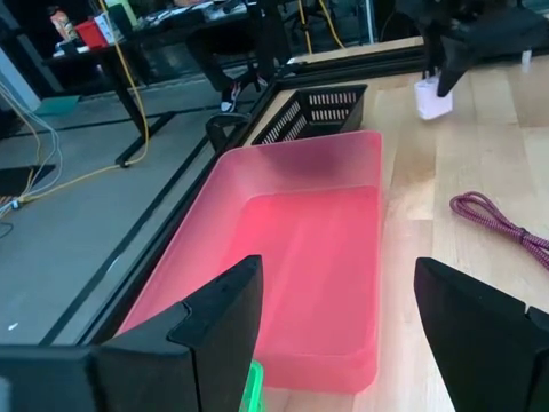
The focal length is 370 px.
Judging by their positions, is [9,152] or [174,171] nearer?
[174,171]

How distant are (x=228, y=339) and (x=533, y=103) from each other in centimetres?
53.5

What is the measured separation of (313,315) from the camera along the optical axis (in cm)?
31.5

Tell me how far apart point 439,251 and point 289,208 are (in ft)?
0.57

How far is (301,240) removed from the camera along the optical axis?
1.279 feet

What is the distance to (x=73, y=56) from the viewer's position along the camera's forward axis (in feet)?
7.29

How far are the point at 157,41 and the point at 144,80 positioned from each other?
186.2 cm

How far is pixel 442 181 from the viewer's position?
396 millimetres

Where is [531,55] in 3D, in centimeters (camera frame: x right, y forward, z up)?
(39.3, 54.1, 23.0)

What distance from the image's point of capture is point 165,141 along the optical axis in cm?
277.5

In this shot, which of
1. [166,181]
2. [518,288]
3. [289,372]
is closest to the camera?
[289,372]

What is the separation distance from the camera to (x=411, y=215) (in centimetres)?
37.0

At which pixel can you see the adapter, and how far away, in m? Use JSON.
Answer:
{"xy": [431, 101], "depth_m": 0.465}

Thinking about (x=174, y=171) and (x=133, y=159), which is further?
(x=133, y=159)

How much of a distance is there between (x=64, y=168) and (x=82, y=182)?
39.8 cm

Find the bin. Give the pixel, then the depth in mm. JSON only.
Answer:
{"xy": [304, 263], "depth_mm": 364}

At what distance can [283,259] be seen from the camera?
0.38 metres

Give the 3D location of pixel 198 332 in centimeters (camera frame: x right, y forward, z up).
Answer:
(-1.3, 6.3, -2.1)

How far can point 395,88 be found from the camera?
601mm
